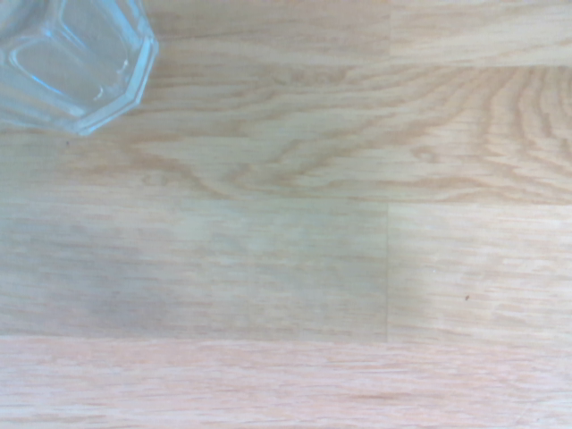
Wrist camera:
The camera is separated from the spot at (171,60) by 22.6 centimetres.
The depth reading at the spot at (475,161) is 22.2 centimetres.
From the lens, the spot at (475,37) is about 22.3 centimetres away.
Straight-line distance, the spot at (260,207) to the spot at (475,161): 9.0 centimetres.
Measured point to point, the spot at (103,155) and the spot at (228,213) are 5.7 centimetres apart.
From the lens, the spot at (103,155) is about 22.7 centimetres away.
